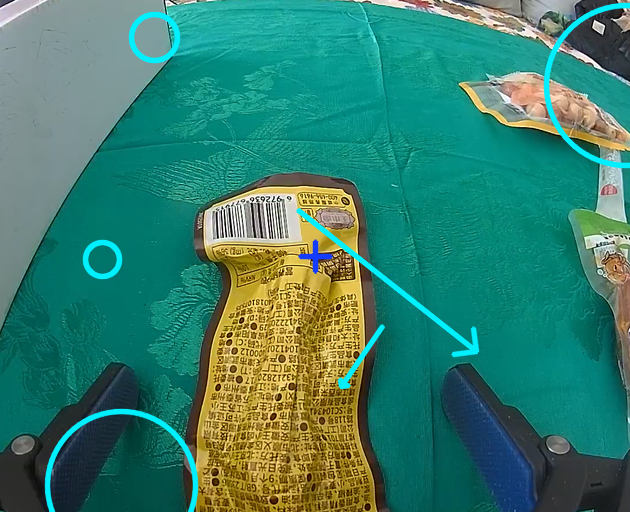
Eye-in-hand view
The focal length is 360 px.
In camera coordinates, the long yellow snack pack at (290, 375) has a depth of 10 cm.
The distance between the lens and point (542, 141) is 22 cm.
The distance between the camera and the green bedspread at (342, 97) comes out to 22 cm.
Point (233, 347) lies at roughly 11 cm from the camera.
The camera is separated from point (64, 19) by 12 cm.
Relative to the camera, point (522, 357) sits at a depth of 12 cm.
